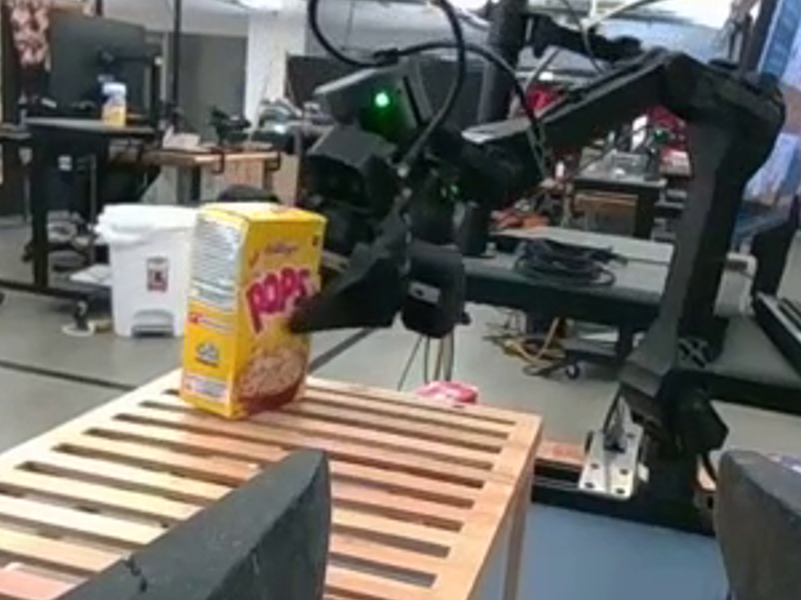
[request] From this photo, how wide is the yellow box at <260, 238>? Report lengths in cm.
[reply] 6.2 centimeters wide.
